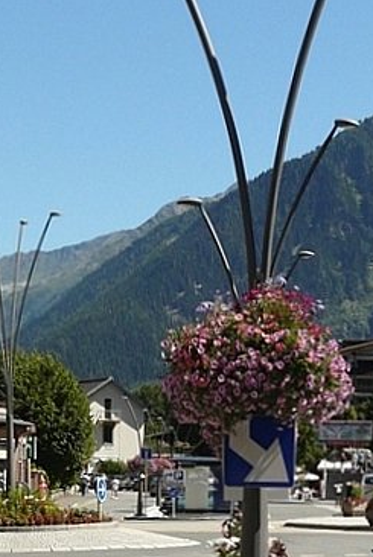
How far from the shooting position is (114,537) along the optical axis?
50.2 metres

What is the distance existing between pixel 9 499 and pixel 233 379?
38.4 m

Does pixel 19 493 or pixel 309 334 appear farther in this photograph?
pixel 19 493

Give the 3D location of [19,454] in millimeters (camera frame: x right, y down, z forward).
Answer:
(-7322, 7682, 78261)

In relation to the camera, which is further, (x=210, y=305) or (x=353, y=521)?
(x=353, y=521)

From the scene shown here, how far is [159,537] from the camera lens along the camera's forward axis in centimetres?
5219

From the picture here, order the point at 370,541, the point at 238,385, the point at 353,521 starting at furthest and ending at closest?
1. the point at 353,521
2. the point at 370,541
3. the point at 238,385

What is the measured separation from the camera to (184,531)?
60.2 m

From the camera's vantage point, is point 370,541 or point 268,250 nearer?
point 268,250

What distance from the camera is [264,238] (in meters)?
15.2

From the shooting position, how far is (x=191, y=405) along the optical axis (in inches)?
571

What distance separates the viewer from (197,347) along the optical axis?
14.2 metres

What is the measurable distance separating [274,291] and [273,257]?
1754mm

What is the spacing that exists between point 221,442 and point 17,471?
64.6 m

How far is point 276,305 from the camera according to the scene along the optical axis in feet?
47.0

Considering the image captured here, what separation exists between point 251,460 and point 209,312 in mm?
1245

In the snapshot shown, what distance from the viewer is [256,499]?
14764mm

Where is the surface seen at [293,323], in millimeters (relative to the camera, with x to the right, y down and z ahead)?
(859, 362, 14261)

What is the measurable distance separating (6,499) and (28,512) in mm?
942

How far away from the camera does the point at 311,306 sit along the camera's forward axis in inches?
570

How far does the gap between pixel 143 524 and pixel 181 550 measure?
67.3ft

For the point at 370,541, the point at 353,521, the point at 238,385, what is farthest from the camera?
the point at 353,521

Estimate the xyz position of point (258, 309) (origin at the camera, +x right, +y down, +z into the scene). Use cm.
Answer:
(58, 25, 1431)
